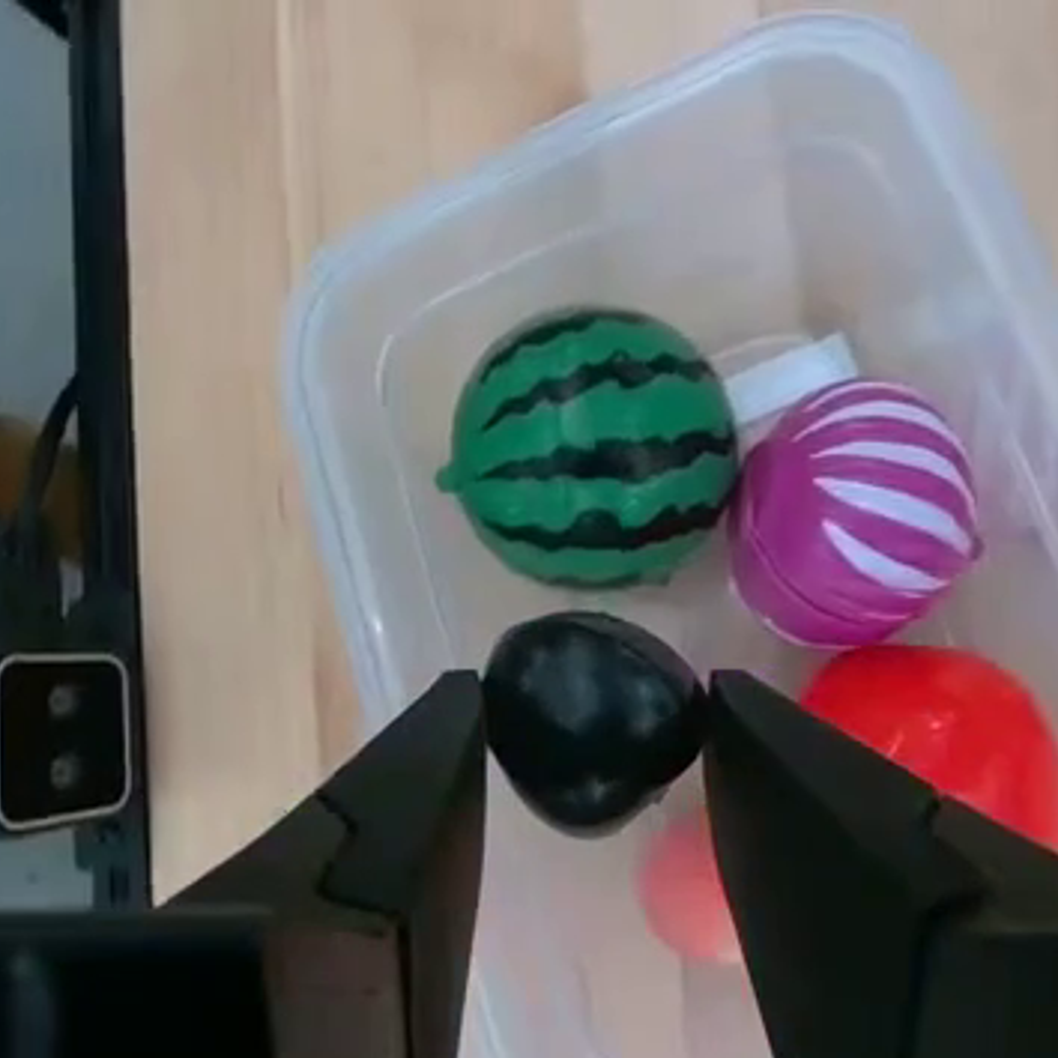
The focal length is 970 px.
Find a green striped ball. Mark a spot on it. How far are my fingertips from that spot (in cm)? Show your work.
Where the fingertips would meet: pixel (616, 710), depth ≈ 10.9 cm
Green striped ball: pixel (596, 449), depth ≈ 18.4 cm
Forward = object depth − fingertip depth = 18.4 − 10.9 = 7.5 cm
Right of the fingertips ≈ 0.3 cm
Down from the fingertips ≈ -3.7 cm
Total distance = √(forward² + right² + down²) = √(7.5² + 0.3² + (-3.7)²) = 8.4 cm
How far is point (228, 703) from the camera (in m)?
0.282
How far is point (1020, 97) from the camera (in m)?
0.224
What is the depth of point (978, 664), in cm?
18.7
